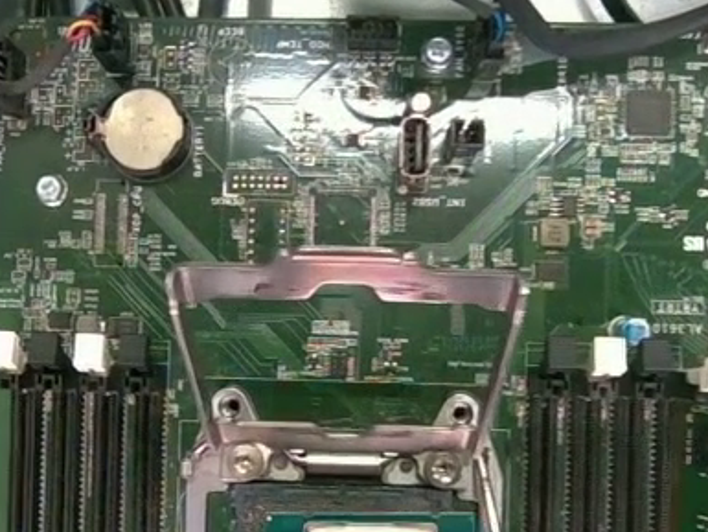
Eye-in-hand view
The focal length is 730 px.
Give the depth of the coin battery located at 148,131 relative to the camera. 177mm
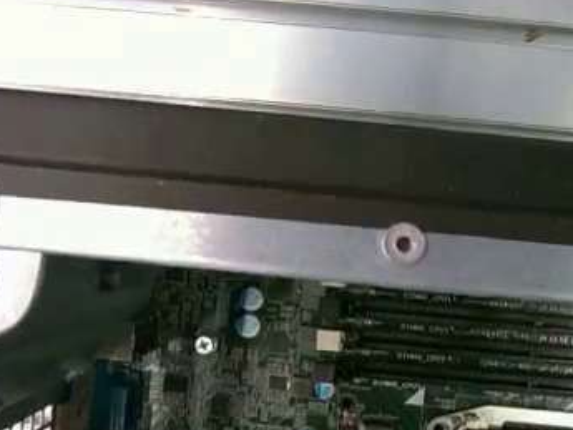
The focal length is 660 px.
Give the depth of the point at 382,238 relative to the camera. 75mm
